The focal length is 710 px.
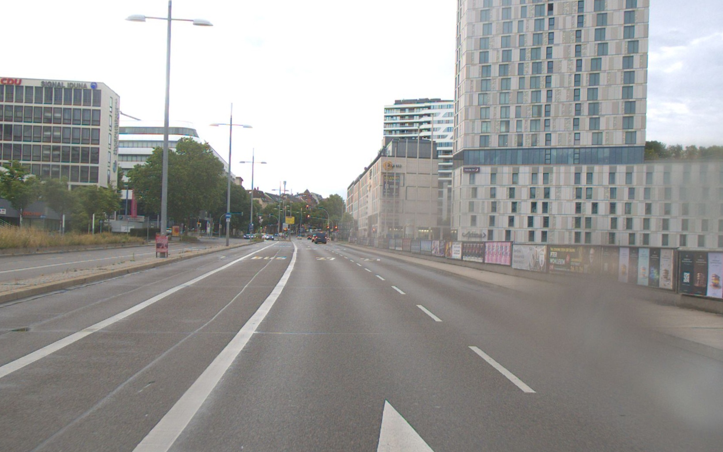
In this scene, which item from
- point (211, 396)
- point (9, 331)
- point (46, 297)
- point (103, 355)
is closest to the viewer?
point (211, 396)

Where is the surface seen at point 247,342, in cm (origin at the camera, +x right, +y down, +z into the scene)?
(-166, 162, 1038)

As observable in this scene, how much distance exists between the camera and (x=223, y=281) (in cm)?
2256

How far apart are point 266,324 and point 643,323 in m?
6.35

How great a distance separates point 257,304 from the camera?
15456 mm

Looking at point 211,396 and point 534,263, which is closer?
point 211,396

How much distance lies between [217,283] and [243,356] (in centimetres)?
1310

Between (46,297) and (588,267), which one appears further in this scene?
(588,267)

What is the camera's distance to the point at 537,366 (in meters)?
8.50

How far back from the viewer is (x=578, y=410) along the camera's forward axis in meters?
6.34

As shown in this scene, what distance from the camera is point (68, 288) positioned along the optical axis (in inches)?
745

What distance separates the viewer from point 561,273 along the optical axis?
74.0 feet

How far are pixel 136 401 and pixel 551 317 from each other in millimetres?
9385

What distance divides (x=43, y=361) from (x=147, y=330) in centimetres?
268

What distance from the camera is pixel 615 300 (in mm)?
16010

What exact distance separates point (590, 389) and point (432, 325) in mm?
4996

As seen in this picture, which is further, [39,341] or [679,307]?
[679,307]

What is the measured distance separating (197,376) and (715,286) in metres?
10.9

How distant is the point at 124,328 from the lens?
1158 centimetres

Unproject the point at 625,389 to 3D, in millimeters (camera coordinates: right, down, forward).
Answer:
(2670, 1580, 7229)

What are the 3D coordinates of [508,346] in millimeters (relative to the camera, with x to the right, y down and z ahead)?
(2064, 1607, 10006)

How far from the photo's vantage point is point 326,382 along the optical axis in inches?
291

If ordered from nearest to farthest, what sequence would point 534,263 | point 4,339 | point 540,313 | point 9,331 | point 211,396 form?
point 211,396
point 4,339
point 9,331
point 540,313
point 534,263
